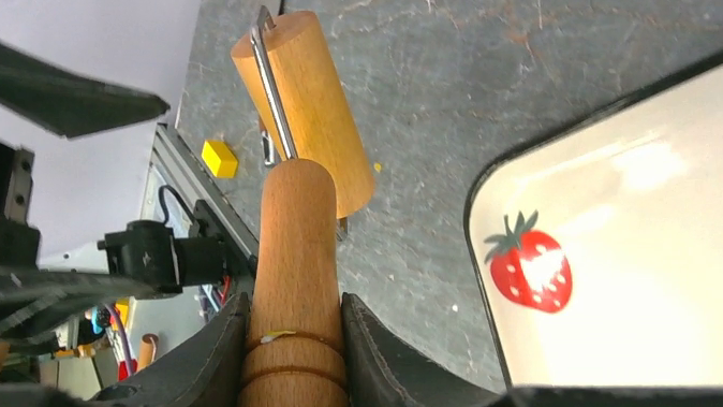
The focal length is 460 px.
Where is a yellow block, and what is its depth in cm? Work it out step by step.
Location: (218, 156)
Endpoints: (208, 141), (231, 177)
Apparent size = √((231 - 208)² + (177 - 141)²) = 43 px
True size ≈ 5.5 cm
Depth = focal length · true size / apparent size = 460 · 5.5 / 43 = 58.8 cm
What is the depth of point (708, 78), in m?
0.207
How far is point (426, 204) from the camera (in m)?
0.353
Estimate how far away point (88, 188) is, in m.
0.792
